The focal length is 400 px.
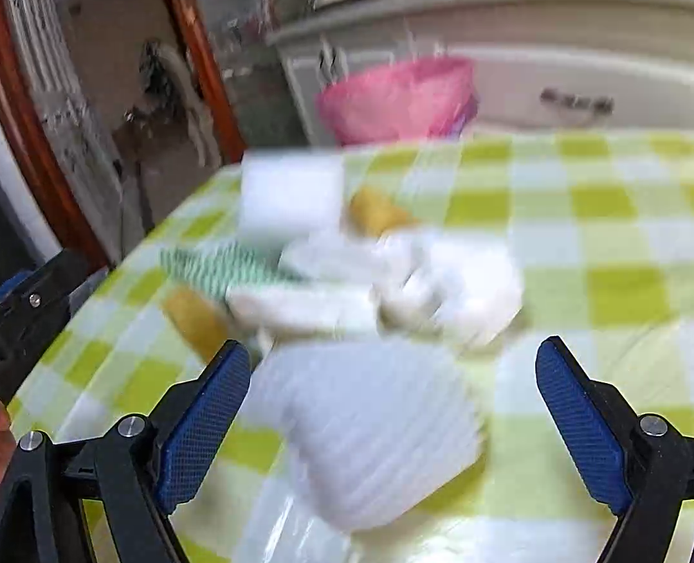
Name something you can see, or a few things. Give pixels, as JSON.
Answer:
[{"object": "white ribbed wrapper", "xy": [379, 432]}]

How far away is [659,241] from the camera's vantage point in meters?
0.226

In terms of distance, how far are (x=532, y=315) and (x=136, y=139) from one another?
5588mm

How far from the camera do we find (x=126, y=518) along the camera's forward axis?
0.053m

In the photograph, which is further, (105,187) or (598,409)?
(105,187)

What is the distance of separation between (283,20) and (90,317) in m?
1.484

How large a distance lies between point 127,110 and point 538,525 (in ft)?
18.539

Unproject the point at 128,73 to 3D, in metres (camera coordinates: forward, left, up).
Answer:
(3.985, 2.873, 2.506)

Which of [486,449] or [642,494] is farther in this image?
[486,449]

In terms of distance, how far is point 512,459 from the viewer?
166 mm

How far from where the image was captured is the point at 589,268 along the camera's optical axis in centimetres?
23.6

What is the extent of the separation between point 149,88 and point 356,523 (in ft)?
9.591

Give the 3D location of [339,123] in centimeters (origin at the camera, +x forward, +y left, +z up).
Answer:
(53.6, 1.4, 22.4)

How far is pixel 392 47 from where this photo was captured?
0.778 meters

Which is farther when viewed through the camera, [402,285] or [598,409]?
[402,285]

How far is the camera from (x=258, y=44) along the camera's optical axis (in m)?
1.377

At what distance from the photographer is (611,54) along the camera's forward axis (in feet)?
1.295

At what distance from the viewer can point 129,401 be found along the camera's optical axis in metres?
0.278
